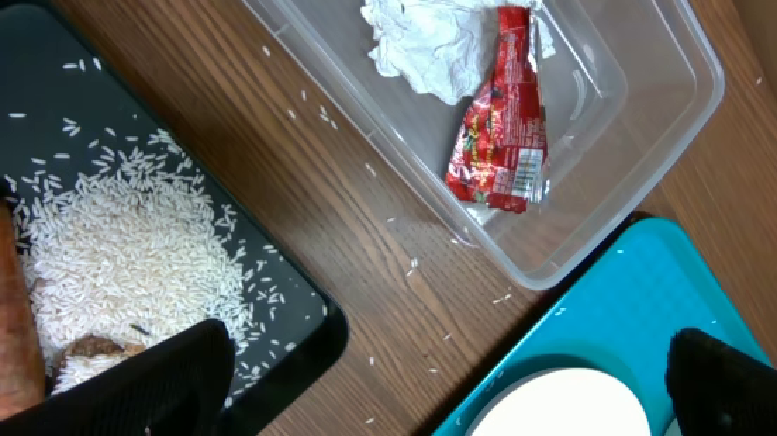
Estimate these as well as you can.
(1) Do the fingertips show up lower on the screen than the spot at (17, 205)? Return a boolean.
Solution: True.
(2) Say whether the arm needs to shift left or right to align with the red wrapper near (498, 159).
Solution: Right.
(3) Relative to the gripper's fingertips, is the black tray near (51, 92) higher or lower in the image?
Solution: Higher.
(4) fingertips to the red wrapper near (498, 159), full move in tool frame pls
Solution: 3.3 cm to the right / 5.1 cm down / 21.9 cm forward.
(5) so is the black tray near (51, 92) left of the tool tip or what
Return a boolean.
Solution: True
